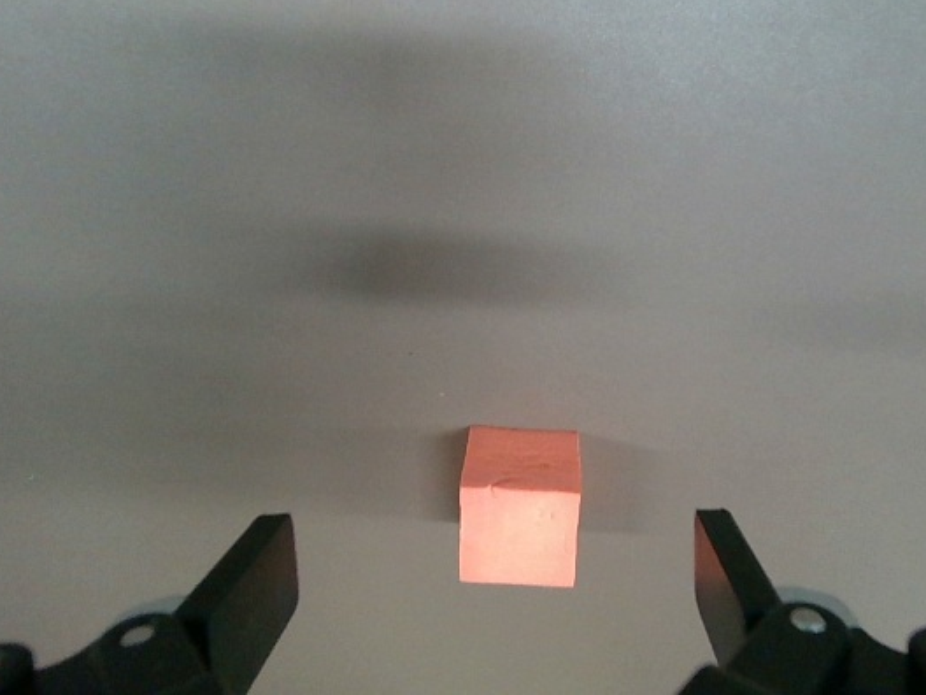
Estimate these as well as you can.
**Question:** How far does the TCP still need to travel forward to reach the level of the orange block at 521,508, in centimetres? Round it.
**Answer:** about 17 cm

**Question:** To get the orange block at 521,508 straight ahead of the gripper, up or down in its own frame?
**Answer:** down

